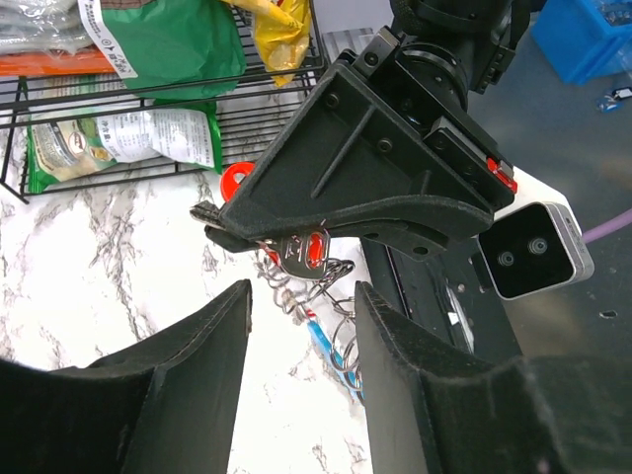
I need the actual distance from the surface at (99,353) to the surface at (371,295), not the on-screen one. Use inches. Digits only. 18.1
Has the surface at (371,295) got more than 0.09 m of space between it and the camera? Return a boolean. true
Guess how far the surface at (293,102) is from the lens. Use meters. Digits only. 0.623
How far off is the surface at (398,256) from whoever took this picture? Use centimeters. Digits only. 53.1
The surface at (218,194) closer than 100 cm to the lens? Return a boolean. true
